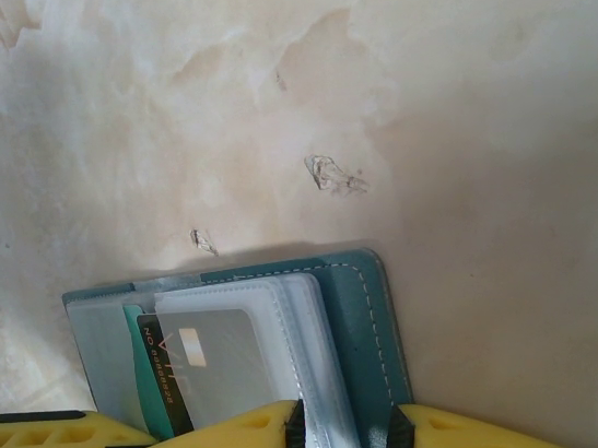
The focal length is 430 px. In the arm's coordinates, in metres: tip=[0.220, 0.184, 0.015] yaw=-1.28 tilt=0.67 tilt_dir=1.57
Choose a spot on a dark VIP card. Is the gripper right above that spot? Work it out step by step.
Dark VIP card: at (164, 361)
Going straight down, the gripper lands at: (352, 421)
Gap right in the picture ~ -0.066 m
Gap up in the picture ~ -0.004 m
Picture right, in the arm's axes = (cos(yaw), sin(yaw)) = (cos(-1.28), sin(-1.28)) = (0.287, -0.958)
Picture up, in the arm's axes = (-sin(yaw), cos(yaw)) = (0.958, 0.287)
Move = gap right * picture right + gap up * picture up = -0.066 * (0.287, -0.958) + (-0.004) * (0.958, 0.287) = (-0.023, 0.062) m
New position = tip + move = (0.220, 0.184) + (-0.023, 0.062) = (0.197, 0.246) m
Distance to move = sqrt((-0.023)**2 + 0.062**2) = 0.066 m
Lined up (within 0.02 m)? 0.066 >= 0.02, so no
